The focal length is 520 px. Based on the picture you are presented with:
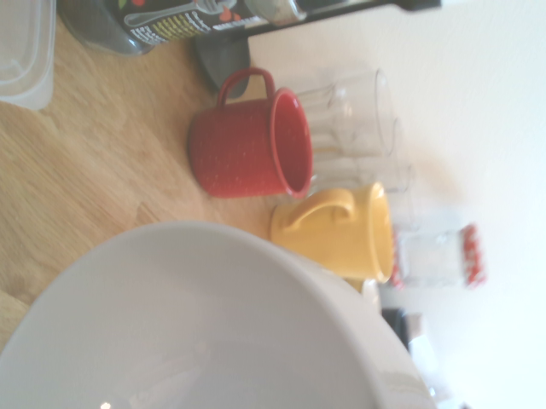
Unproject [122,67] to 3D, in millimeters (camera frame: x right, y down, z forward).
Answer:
(-102, -89, 348)

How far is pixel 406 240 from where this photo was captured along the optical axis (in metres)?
0.698

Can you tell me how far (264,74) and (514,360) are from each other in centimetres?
60.3

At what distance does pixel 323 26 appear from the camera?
21.09 inches

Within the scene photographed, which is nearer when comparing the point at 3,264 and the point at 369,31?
the point at 3,264

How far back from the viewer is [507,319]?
72.3 centimetres

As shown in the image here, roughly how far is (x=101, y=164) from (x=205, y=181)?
0.100 meters

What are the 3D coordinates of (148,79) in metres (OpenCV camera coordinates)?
(-0.090, -0.087, 0.374)

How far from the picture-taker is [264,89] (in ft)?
1.848

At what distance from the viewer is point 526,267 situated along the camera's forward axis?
2.173 feet

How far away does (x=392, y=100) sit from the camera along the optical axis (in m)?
0.567

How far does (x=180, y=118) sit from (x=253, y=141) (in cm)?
7.1

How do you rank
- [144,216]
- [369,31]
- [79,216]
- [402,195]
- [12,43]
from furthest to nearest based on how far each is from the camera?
[402,195], [369,31], [144,216], [79,216], [12,43]

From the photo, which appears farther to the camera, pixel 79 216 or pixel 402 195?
pixel 402 195

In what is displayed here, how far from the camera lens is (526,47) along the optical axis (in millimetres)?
508

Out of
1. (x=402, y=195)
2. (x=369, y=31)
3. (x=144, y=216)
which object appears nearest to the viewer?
(x=144, y=216)

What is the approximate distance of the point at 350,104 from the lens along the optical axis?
51.1 cm

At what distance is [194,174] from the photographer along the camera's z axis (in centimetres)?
41.9

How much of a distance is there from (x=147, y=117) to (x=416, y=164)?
1.168ft

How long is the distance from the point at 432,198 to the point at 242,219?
0.876ft

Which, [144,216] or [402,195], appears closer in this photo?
[144,216]

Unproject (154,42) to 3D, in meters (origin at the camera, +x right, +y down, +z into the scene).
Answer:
(-0.070, -0.093, 0.305)

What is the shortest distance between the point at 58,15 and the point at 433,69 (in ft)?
1.234
